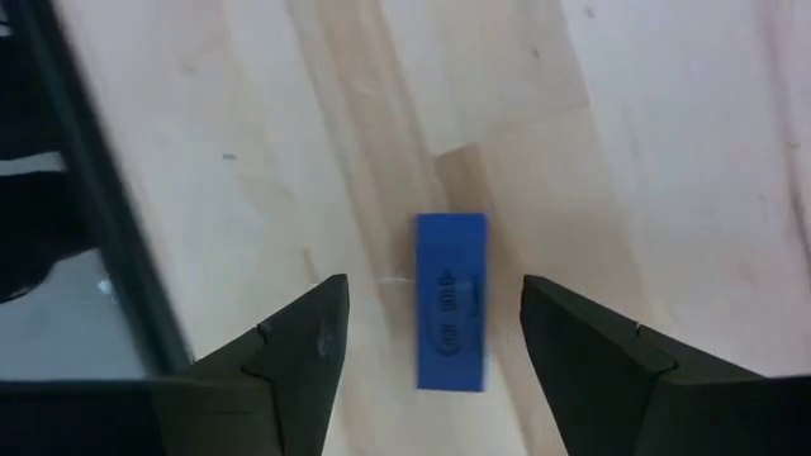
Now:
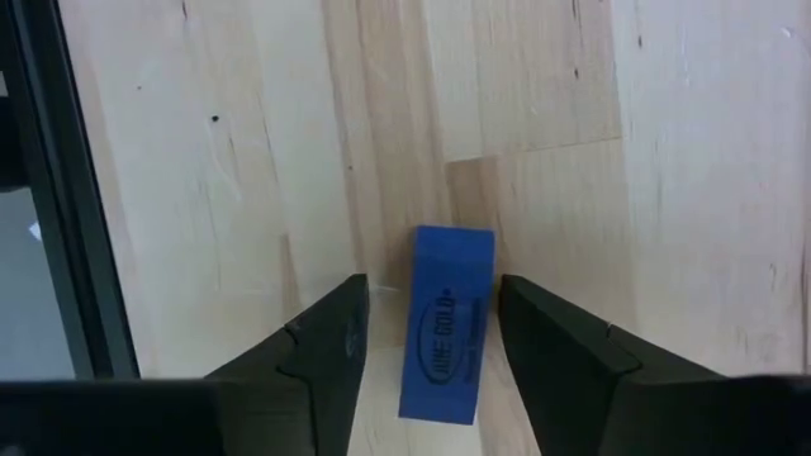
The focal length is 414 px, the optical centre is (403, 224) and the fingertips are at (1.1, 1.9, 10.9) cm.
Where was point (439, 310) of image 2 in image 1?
[442, 289]
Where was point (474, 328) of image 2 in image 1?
[475, 303]
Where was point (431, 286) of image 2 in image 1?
[433, 269]
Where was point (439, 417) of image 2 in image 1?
[453, 386]
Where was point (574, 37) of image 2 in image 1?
[528, 22]
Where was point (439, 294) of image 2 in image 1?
[440, 275]
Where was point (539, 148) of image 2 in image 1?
[514, 127]
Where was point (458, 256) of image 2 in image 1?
[455, 239]
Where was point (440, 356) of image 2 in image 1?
[447, 330]
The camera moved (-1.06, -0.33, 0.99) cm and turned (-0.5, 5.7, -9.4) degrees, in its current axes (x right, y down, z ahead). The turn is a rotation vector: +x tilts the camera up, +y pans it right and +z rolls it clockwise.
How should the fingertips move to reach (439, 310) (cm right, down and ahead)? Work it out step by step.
Match in image 1: (442, 289)
Lens distortion: small
Without the rotation = (442, 289) rotated by (0.5, -5.7, 9.4) degrees = (390, 287)
Disparity in x = 390 - 439 = -49 px
Pixels from centre = 390 - 403 = -13 px
Depth = (focal length × move right - pixels from centre × move ahead) / disparity = (414 × (-1.06) - (-13) × 0.99) / (-49) = (-438.84 - (-12.87)) / (-49) = -425.97 / (-49) = 8.7 cm
Right of the camera = (x - centre x) × depth / focal length = (439 - 403) × 8.7 / 414 = 0.8 cm
Down from the camera = (y - centre y) × depth / focal length = (310 - 224) × 8.7 / 414 = 1.8 cm
Offset = (right, down, depth) - fingertips = (0.8, 1.8, 8.7) - (1.1, 1.9, 10.9) = (-0.3, -0.1, -2.2) cm
If I closed now, would that point be between the fingertips? yes
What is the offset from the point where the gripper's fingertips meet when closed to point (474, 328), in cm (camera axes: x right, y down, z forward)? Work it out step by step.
Match in image 1: (475, 303)
Lens distortion: small
Without the rotation = (475, 303) rotated by (0.5, -5.7, 9.4) degrees = (420, 306)
Disparity in x = 420 - 474 = -54 px
Pixels from centre = 420 - 403 = 17 px
Depth = (focal length × move right - pixels from centre × move ahead) / disparity = (414 × (-1.06) - 17 × 0.99) / (-54) = (-438.84 - 16.83) / (-54) = -455.67 / (-54) = 8.4 cm
Right of the camera = (x - centre x) × depth / focal length = (474 - 403) × 8.4 / 414 = 1.4 cm
Down from the camera = (y - centre y) × depth / focal length = (328 - 224) × 8.4 / 414 = 2.1 cm
Offset = (right, down, depth) - fingertips = (1.4, 2.1, 8.4) - (1.1, 1.9, 10.9) = (0.3, 0.2, -2.5) cm
If I closed now, would that point be between the fingertips? yes
